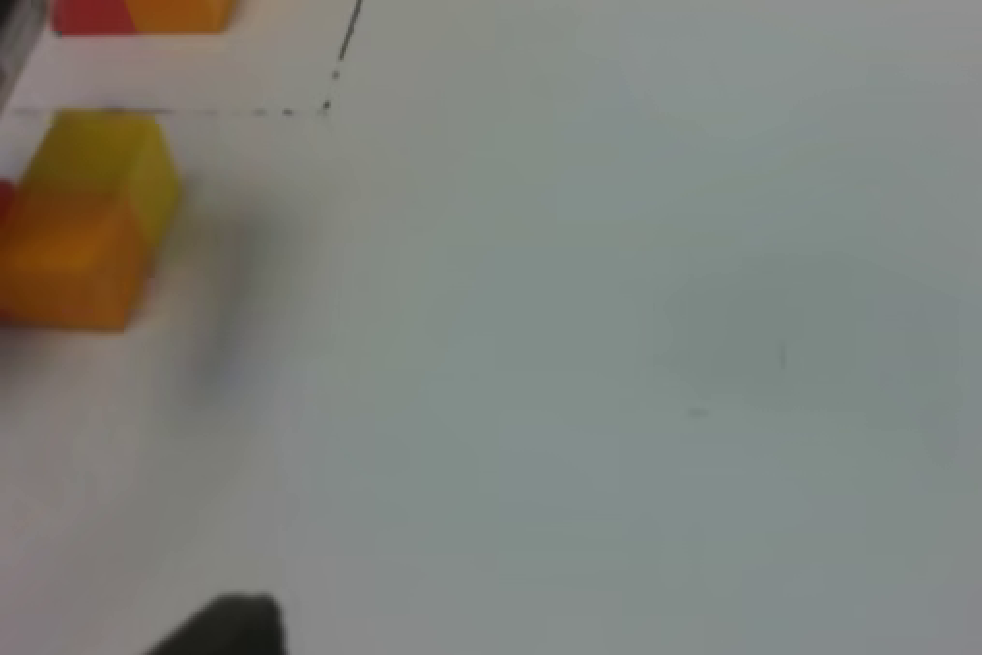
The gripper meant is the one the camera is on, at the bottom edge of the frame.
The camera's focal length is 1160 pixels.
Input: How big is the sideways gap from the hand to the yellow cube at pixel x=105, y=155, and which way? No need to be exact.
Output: Left by 20 centimetres
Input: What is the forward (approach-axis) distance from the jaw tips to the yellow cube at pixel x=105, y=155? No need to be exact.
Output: Approximately 36 centimetres
